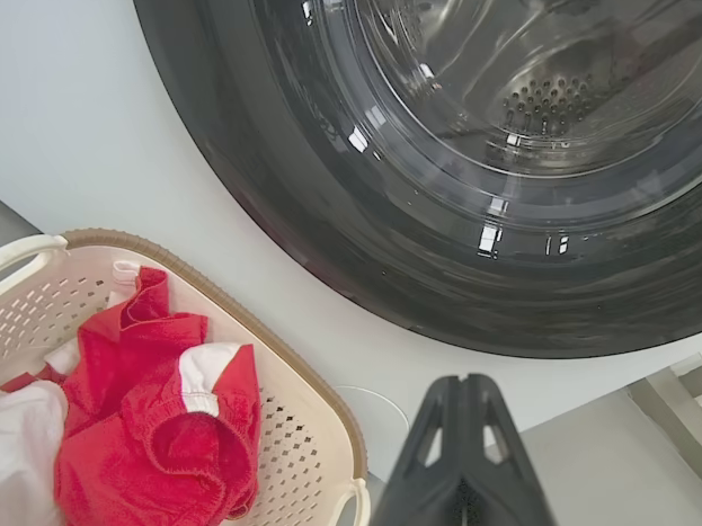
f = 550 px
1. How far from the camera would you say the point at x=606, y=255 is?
403mm
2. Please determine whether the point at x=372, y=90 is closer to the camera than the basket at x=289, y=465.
Yes
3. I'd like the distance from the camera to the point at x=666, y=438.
1440mm
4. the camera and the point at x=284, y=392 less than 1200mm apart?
Yes
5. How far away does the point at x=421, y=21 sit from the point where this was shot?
401mm
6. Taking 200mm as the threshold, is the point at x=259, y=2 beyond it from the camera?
Yes
